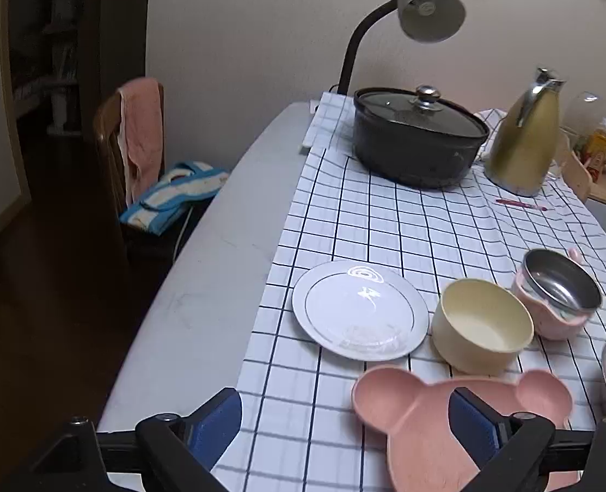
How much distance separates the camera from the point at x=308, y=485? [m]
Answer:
~0.28 meters
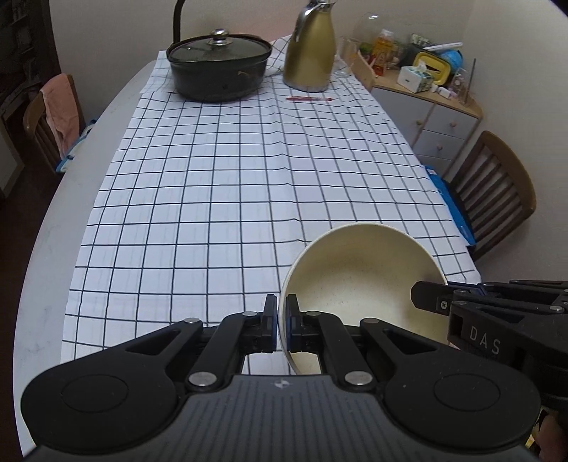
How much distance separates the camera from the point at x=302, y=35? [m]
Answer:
~0.54 meters
